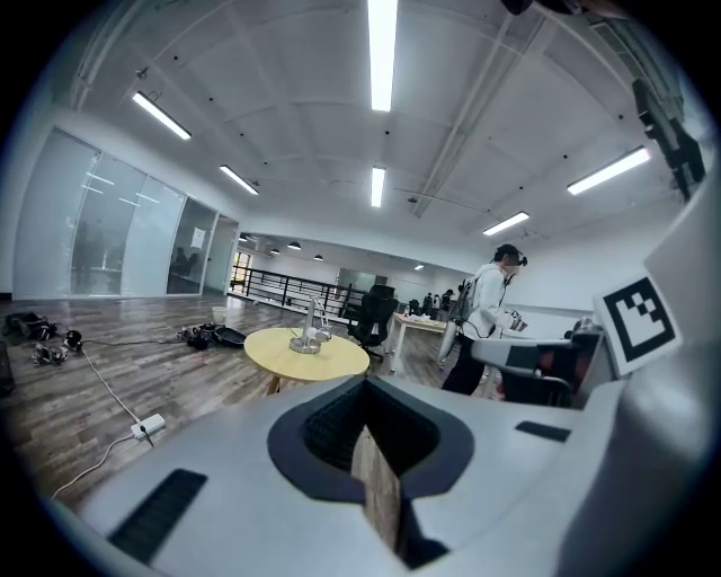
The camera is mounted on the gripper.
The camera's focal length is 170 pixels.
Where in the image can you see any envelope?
I can't tell, because I don't see any envelope.
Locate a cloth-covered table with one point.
I don't see the cloth-covered table anywhere in the frame.
